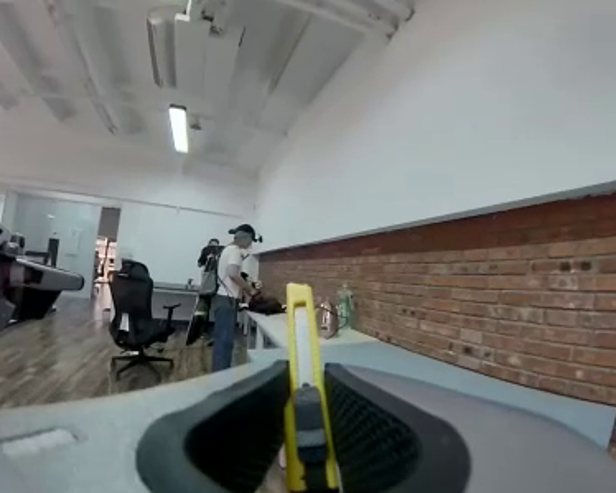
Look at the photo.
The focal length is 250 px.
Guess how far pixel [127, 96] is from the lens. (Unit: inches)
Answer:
109 in
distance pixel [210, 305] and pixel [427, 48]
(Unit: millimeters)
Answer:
2403 mm
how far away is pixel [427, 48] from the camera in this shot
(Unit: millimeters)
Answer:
1059 mm
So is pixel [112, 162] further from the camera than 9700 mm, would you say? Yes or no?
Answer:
no
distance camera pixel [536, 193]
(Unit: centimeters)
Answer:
61 cm
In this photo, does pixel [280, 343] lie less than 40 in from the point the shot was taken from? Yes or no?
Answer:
no
